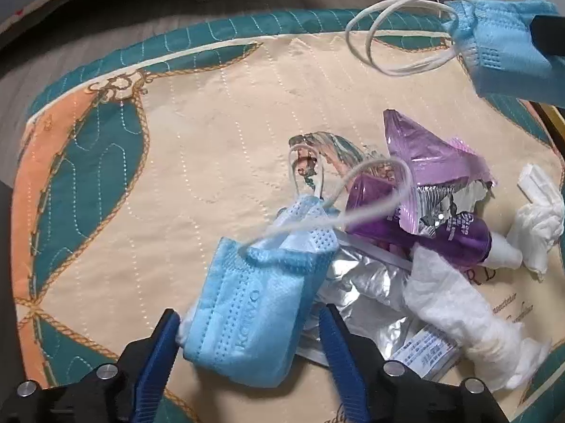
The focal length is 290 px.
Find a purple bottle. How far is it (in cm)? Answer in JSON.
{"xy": [465, 241], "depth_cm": 12.5}
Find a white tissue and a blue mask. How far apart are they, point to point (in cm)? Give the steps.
White tissue: at (438, 294), depth ≈ 12.1 cm
Blue mask: at (256, 298), depth ≈ 11.0 cm
Difference across the image ≈ 9.0 cm
Depth difference = 12.1 - 11.0 = 1.1 cm
Total distance = √(difference across the image² + depth difference²) = √(9.0² + 1.1²) = 9.1 cm
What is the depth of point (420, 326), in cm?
13.2
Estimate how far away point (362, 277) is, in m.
0.14
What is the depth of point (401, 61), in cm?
19.4
